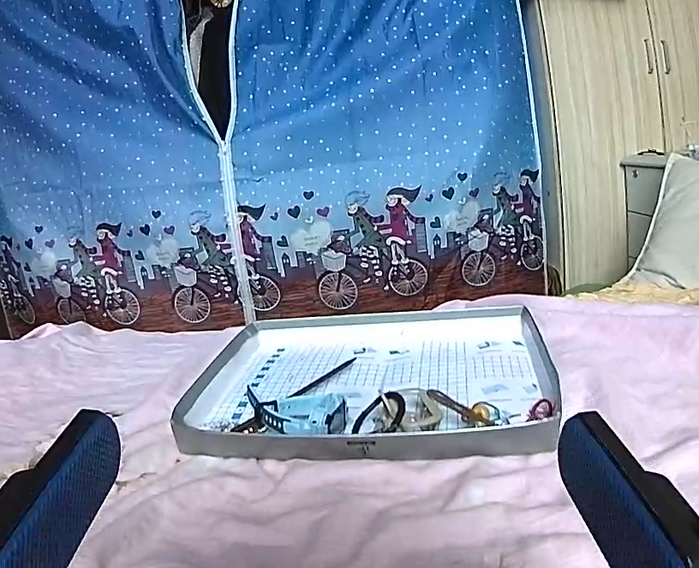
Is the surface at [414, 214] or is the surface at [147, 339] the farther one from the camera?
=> The farther one is the surface at [414, 214].
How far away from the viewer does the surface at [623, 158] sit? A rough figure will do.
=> The surface at [623, 158] sits about 128cm away.
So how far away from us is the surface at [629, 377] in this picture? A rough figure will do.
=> I'd estimate 45cm.
